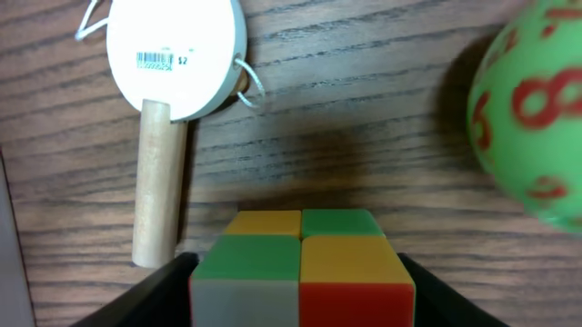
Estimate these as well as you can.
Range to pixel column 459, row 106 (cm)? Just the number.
10.3

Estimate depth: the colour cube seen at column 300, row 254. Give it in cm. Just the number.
7.5

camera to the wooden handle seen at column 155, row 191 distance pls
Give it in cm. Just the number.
10.0

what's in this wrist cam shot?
A gripper holding a multicoloured cube over a wood-grain surface, with a white drum-like toy on a wooden stick at upper left and a green ball with red markings at right.

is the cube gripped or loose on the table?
held in the gripper

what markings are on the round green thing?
red number-like markings, including what looks like an 8

